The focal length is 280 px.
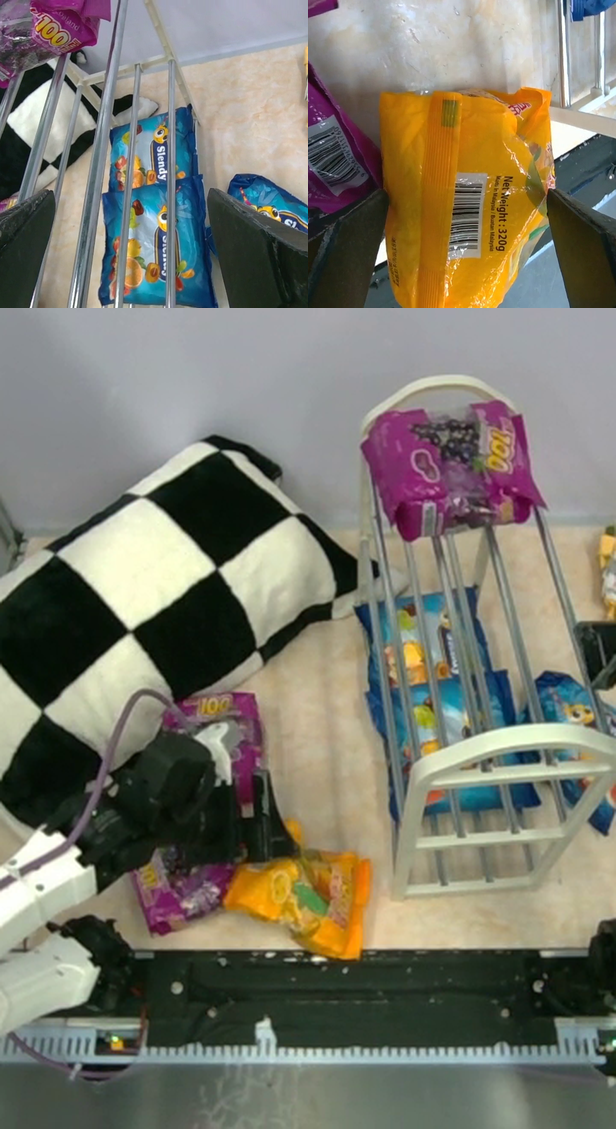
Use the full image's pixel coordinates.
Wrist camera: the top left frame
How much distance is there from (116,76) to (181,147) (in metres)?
0.308

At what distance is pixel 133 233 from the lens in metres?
0.453

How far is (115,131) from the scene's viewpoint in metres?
0.591

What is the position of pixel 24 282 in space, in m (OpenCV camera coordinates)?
(-0.051, 0.050, 0.104)

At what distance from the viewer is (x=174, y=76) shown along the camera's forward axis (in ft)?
1.405

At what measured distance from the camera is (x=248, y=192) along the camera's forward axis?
1.436 feet

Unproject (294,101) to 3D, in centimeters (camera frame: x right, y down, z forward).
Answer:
(26.9, -10.1, 54.8)

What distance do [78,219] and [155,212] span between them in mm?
215

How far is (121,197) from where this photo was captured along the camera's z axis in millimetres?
493

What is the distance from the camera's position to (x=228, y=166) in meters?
0.528

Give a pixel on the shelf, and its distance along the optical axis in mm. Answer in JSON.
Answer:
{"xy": [97, 147], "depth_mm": 186}

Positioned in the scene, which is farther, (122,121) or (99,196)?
(122,121)

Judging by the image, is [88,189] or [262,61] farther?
[262,61]

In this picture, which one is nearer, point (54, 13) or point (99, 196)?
point (99, 196)

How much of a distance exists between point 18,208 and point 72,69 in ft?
1.348

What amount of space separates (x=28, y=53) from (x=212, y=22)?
20.14 inches

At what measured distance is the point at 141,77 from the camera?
28.92 inches

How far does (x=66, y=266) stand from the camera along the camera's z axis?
0.542 metres
